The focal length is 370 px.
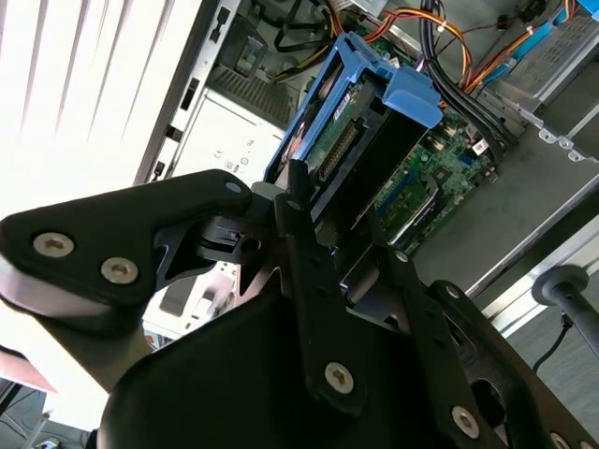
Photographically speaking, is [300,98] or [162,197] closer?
[162,197]

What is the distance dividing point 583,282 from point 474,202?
0.266 metres

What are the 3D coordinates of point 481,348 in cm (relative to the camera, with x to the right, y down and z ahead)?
(5.0, 3.4, 9.9)

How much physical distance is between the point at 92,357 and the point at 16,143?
21.95 inches

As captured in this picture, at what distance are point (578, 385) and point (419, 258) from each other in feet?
7.557

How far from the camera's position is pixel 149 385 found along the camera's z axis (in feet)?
0.185

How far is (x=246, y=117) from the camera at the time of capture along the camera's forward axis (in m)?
0.298

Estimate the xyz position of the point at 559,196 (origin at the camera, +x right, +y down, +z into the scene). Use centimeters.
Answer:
(24.7, -2.4, 34.7)

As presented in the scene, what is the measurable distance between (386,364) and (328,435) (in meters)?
0.024

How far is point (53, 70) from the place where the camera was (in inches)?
17.13

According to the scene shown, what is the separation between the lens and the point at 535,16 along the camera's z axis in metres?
0.351

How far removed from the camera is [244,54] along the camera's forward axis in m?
0.275

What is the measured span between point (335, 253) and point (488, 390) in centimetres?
6.6

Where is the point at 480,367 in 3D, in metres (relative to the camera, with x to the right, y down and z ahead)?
(0.048, 0.039, 0.097)

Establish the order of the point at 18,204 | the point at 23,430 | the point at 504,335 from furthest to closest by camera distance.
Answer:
the point at 23,430, the point at 504,335, the point at 18,204

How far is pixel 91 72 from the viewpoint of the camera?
435 millimetres

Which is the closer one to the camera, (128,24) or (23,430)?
(128,24)

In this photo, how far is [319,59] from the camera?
395 mm

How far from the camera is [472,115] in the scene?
0.362 m

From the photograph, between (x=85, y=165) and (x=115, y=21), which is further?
(x=85, y=165)

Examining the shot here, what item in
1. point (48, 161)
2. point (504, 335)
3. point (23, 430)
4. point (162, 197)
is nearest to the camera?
point (162, 197)

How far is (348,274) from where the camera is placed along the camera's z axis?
0.131 meters

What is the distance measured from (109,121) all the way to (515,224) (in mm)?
493
